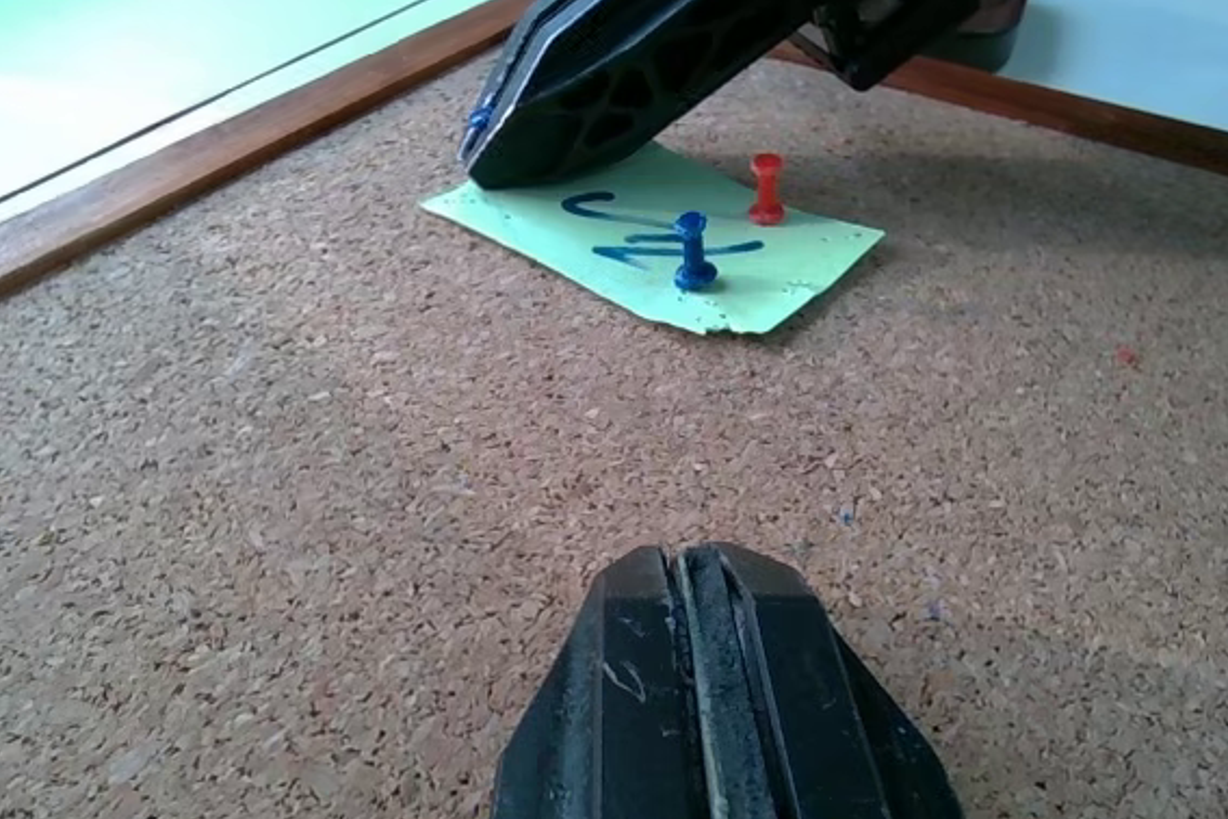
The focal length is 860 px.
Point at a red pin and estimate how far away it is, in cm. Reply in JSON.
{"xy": [767, 211], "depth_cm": 17.2}
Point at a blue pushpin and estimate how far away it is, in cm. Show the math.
Location: (696, 276)
Opposite edges: (695, 211), (695, 289)
Size in pixels = 289 - 211 = 78 px
Actual size ≈ 1.4 cm
Depth = focal length · actual size / size in pixels = 860 · 1.4 / 78 = 15.4 cm
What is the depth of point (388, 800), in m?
0.093
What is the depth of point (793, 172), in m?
0.189
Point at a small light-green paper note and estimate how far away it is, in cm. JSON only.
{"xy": [802, 256], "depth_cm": 16.4}
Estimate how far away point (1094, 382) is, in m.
0.143
